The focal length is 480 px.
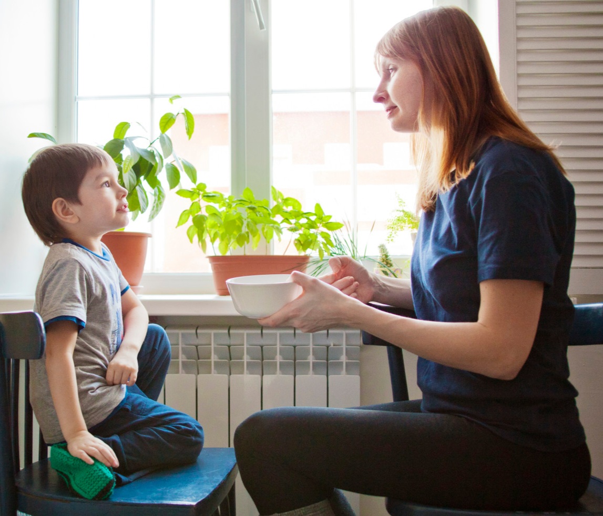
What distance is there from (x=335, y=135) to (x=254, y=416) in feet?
4.34

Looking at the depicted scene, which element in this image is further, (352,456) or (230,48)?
(230,48)

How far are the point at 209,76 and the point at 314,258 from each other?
87cm

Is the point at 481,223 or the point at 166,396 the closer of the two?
the point at 481,223

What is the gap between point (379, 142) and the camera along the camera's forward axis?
1.86m

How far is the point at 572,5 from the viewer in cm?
150

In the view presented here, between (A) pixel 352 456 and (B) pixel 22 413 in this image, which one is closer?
(A) pixel 352 456

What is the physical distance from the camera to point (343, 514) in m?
0.85

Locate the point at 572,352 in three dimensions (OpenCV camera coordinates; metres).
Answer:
(0.87, 0.30, 1.54)

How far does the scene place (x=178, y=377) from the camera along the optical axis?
1538 millimetres

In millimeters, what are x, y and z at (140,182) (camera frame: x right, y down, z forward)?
(-541, -254, 1609)

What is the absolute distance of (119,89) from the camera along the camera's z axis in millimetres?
1958

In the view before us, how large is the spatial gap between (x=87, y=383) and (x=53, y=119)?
138 centimetres

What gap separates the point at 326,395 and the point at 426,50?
1.04 m

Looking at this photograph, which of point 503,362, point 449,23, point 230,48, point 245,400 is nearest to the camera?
point 503,362

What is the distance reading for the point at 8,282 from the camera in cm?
161

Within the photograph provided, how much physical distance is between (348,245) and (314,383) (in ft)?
1.60

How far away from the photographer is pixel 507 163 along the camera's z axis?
74cm

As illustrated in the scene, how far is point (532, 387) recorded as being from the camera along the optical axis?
2.48 feet

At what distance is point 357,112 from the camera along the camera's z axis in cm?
188

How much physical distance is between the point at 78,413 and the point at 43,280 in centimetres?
28

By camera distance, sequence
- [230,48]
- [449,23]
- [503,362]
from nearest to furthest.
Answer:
[503,362], [449,23], [230,48]

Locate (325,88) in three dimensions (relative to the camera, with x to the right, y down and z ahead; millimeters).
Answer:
(95, -667, 1877)
